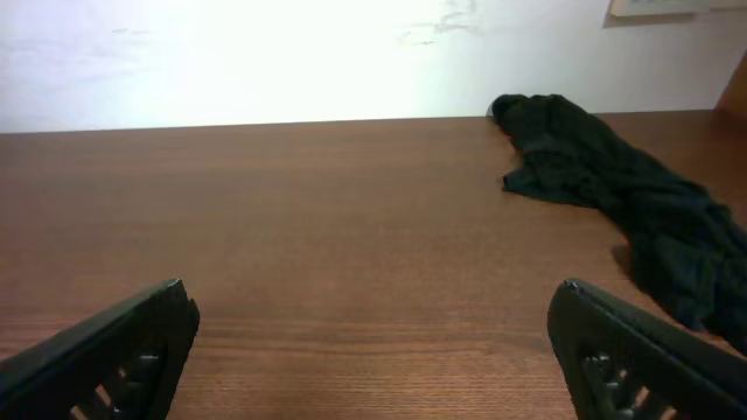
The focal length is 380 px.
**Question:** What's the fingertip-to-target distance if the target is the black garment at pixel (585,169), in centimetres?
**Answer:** Around 43.2 cm to the black garment at pixel (585,169).

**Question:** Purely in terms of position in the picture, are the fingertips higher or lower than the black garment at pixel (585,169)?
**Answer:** The fingertips are lower in the picture.

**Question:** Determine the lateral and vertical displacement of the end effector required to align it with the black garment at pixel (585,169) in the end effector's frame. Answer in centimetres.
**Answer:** In the end effector's frame, pointing the fingers straight at the black garment at pixel (585,169) calls for a shift of 24.7 cm to the right and 6.9 cm down.

